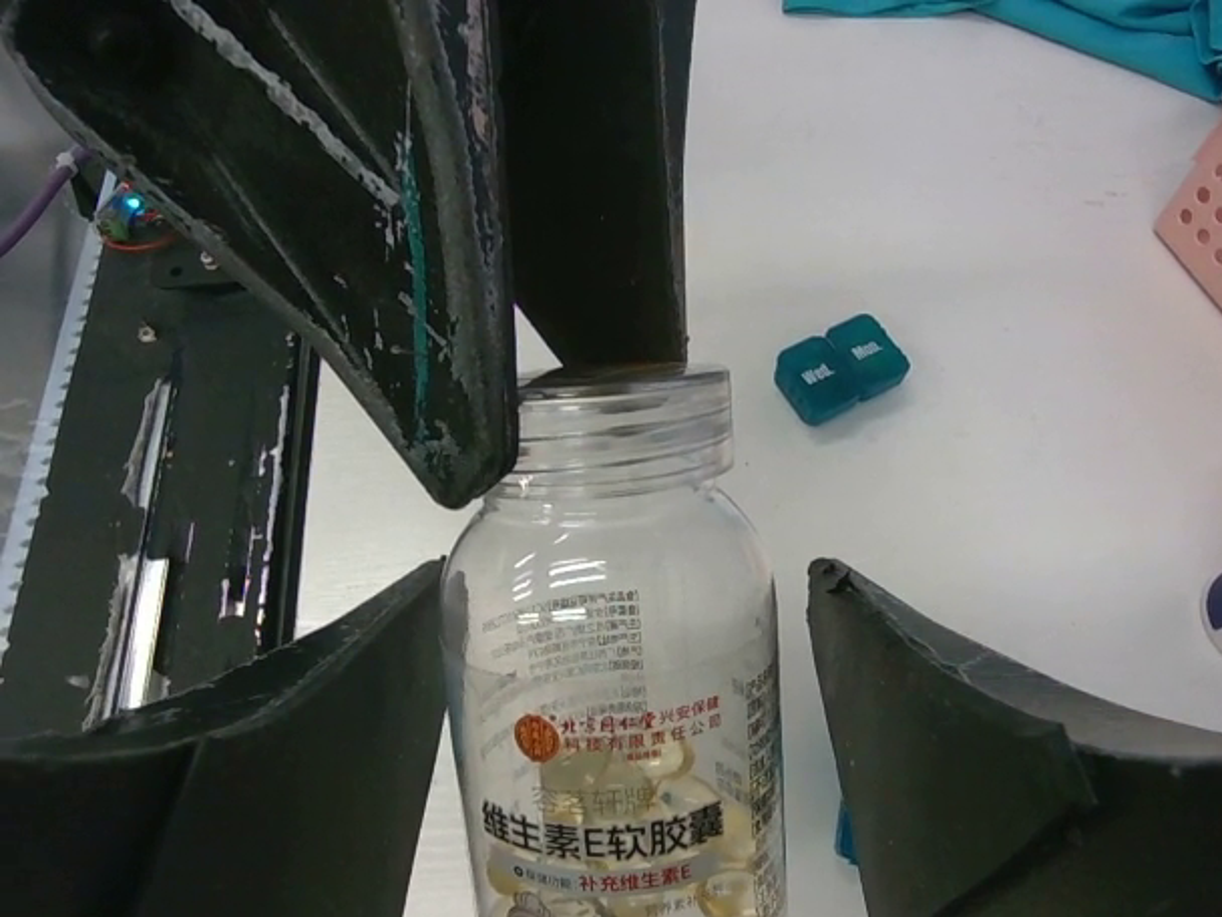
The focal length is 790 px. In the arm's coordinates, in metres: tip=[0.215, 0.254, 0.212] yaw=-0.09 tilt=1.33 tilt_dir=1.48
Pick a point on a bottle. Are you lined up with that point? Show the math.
Bottle: pixel (609, 602)
Where the gripper would land if lowered straight down: (633, 573)
Offset right in the picture ≈ -0.002 m
Offset up in the picture ≈ -0.018 m
Picture right, in the arm's axes = (cos(yaw), sin(yaw)) = (cos(-0.09), sin(-0.09)) = (0.996, -0.090)
Picture up, in the arm's axes = (-sin(yaw), cos(yaw)) = (0.090, 0.996)
Move = offset right × picture right + offset up × picture up = -0.002 × (0.996, -0.090) + (-0.018) × (0.090, 0.996) = (-0.004, -0.018) m
New position = tip + move = (0.215, 0.254) + (-0.004, -0.018) = (0.211, 0.236) m
Distance to move = √((-0.004)² + (-0.018)²) = 0.018 m
Lined up (within 0.02 m)? 0.018 < 0.02, so yes
